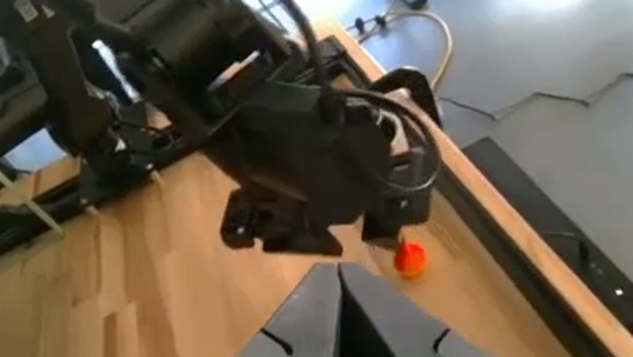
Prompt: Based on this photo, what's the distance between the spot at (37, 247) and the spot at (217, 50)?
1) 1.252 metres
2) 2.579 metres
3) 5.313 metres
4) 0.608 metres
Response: 4)

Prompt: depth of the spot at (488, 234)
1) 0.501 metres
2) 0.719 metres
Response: 1)

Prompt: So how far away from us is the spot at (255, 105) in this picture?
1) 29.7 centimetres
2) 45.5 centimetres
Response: 1)

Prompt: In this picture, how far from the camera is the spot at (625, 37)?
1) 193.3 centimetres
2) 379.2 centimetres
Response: 1)

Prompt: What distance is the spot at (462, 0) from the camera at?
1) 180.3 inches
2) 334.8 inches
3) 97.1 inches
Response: 3)

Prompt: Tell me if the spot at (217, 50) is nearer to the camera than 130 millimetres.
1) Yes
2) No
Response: 2)

